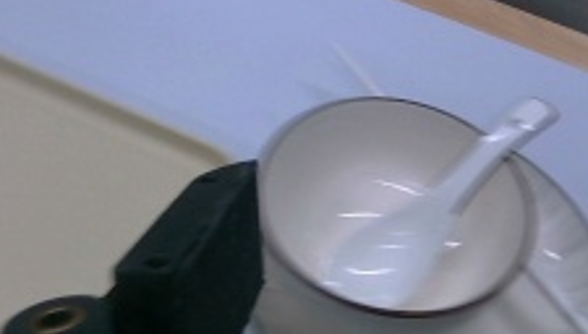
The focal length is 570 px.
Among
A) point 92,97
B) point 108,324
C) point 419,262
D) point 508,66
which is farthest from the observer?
point 508,66

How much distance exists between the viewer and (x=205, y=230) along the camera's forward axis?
7.9 centimetres

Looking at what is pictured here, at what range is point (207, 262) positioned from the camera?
7.8cm

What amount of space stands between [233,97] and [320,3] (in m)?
0.129

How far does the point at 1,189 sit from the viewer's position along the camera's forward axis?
304 mm

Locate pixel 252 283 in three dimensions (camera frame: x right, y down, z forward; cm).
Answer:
(-0.6, 1.9, 9.5)

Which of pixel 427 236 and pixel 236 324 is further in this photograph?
pixel 427 236

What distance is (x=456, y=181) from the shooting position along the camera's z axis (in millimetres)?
247

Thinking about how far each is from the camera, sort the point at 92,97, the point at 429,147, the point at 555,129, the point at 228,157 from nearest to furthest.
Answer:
the point at 429,147
the point at 228,157
the point at 92,97
the point at 555,129

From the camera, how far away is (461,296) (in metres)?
0.228

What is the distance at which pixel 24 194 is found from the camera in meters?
0.302

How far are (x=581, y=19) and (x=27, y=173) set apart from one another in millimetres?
1654

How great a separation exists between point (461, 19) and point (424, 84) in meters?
0.131

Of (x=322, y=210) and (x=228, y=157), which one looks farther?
(x=228, y=157)

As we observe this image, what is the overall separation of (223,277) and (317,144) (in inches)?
7.05

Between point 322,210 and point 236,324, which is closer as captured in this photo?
point 236,324

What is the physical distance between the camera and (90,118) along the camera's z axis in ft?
1.114

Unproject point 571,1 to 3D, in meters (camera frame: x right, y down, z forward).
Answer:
(0.851, -0.514, 1.635)

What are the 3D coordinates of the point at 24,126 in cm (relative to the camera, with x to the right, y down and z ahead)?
(-14.2, -2.2, 33.3)

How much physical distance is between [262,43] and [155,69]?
0.245 feet

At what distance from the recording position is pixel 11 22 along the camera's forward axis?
0.396 metres

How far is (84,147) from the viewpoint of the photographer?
326 mm

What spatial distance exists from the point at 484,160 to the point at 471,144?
14mm
